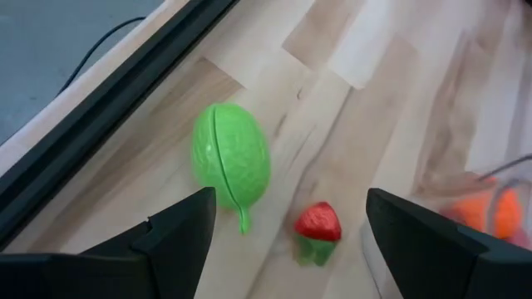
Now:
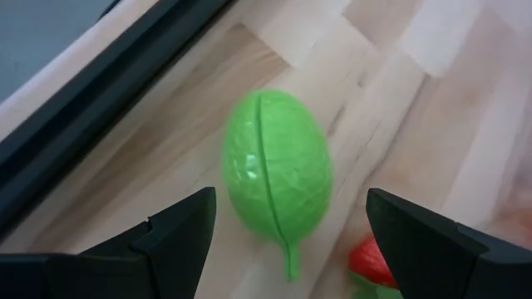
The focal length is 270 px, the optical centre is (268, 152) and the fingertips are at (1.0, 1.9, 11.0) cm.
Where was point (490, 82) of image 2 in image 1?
[404, 90]
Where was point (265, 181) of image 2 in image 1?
[219, 162]
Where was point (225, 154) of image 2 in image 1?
[193, 147]
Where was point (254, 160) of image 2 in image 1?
[211, 148]
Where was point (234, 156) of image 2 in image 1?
[198, 147]
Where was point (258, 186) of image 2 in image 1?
[215, 165]
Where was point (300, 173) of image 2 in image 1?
[243, 154]
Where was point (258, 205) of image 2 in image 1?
[215, 178]
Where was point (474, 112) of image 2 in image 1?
[392, 112]
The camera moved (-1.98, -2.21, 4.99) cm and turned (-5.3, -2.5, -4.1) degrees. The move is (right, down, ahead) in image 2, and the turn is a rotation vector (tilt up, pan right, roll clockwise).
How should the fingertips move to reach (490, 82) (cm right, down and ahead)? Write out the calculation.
In image 1: (404, 90)
Lens distortion: small
With the camera's turn undone = (404, 90) rotated by (5.3, 2.5, 4.1) degrees = (428, 72)
Shift in x = 428 − 490 = -62 px
Pixels from centre = 428 − 268 = 160 px
Depth = (focal length × move right − pixels from centre × move ahead) ÷ shift = (270 × (-1.98) − 160 × 4.99) ÷ (-62) = (-534.6 − 798.4) ÷ (-62) = -1333 ÷ (-62) = 21.5 cm
Right of the camera ≈ 18.0 cm
Down from the camera ≈ -5.6 cm
From the fingertips = (right, down, depth) − fingertips = (18.0, -5.6, 21.5) − (1.0, 1.9, 11.0) = (17.0, -7.5, 10.5) cm
Would closing now pinch that exact spot? no
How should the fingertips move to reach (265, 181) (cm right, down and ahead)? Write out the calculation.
In image 1: (219, 162)
Lens distortion: small
With the camera's turn undone = (219, 162) rotated by (5.3, 2.5, 4.1) degrees = (231, 134)
Shift in y = 134 − 181 = -47 px
Pixels from centre = 134 − 152 = -18 px
Depth = (focal length × move down − pixels from centre × move ahead) ÷ shift = (270 × (-2.21) − (-18) × 4.99) ÷ (-47) = (-596.7 − (-89.82)) ÷ (-47) = -506.88 ÷ (-47) = 10.8 cm
Right of the camera = (x − centre x) × depth ÷ focal length = (265 − 268) × 10.8 ÷ 270 = -0.1 cm
Down from the camera = (y − centre y) × depth ÷ focal length = (181 − 152) × 10.8 ÷ 270 = 1.2 cm
From the fingertips = (right, down, depth) − fingertips = (-0.1, 1.2, 10.8) − (1.0, 1.9, 11.0) = (-1.1, -0.7, -0.2) cm
Would closing now pinch that exact spot? yes
